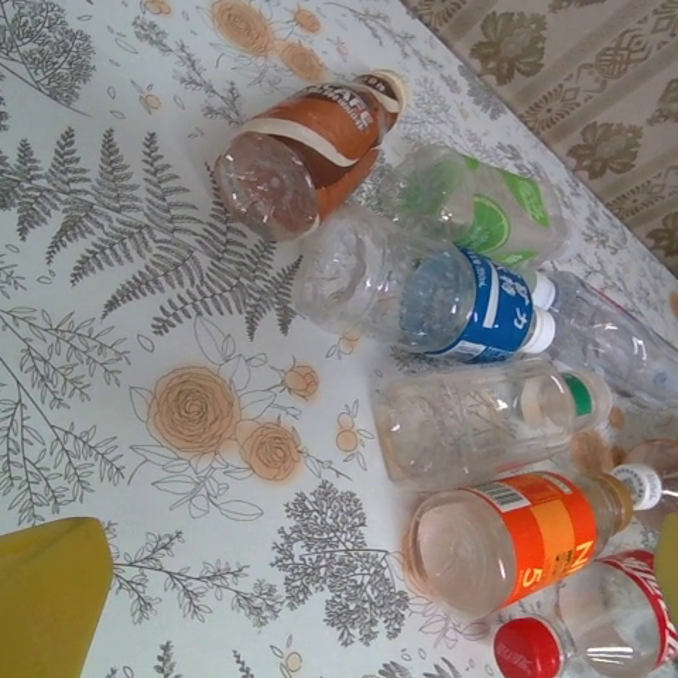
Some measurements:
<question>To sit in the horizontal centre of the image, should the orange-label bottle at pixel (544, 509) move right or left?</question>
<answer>left</answer>
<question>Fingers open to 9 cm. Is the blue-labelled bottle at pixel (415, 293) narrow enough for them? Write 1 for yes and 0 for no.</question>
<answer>1</answer>
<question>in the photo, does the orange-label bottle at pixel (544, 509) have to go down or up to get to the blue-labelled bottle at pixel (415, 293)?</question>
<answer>up</answer>
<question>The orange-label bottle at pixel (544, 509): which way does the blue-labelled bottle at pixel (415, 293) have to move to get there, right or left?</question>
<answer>right</answer>
